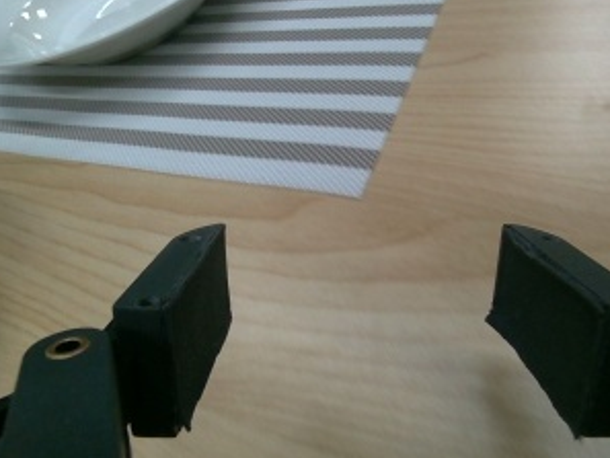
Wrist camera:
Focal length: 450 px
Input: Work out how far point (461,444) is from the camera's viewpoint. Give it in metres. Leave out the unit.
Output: 0.11
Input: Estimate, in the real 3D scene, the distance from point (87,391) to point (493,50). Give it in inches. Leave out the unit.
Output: 8
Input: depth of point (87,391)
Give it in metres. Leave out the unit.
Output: 0.06
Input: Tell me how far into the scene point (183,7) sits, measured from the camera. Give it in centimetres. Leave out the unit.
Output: 27
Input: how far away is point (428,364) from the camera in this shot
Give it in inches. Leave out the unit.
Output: 5
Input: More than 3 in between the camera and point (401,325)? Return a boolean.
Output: True
